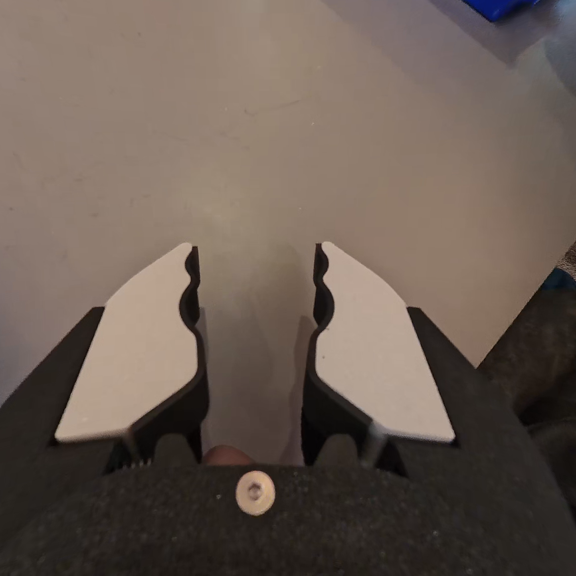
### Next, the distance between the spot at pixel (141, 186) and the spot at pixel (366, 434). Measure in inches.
Best guess: 7in.

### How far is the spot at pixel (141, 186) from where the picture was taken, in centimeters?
18cm or so.

